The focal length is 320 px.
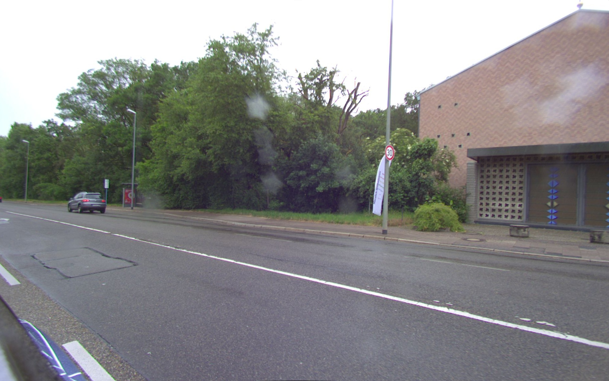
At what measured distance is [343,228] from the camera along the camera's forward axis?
15.2m

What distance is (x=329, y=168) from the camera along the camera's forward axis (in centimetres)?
2031

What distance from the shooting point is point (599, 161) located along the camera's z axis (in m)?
14.7

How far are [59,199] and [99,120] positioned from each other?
601 inches

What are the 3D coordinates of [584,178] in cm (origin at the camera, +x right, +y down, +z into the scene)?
(1368, -50, 1518)

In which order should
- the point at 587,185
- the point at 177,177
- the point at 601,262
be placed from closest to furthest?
the point at 601,262 < the point at 587,185 < the point at 177,177

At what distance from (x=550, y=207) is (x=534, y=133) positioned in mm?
5574

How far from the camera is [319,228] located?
49.5 feet

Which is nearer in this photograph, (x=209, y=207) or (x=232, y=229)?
(x=232, y=229)

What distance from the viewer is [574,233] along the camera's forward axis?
1346cm

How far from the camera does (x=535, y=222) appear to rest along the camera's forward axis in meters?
16.3

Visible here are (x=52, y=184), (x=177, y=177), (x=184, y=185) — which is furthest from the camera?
(x=52, y=184)

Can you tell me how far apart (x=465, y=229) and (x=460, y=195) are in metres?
4.55

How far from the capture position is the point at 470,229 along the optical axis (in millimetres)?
14683

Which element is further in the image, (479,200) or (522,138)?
(522,138)

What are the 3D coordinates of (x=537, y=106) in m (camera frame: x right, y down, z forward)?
(14.40, -4.86, 19.19)

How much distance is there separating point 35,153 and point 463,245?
2676 inches

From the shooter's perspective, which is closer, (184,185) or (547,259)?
(547,259)

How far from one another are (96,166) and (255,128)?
43235 mm

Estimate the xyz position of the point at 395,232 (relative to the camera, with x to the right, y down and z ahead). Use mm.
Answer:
(4059, 1764, 13380)

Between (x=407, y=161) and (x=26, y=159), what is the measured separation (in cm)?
6639

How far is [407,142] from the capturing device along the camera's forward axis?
814 inches

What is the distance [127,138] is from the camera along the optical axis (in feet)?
133
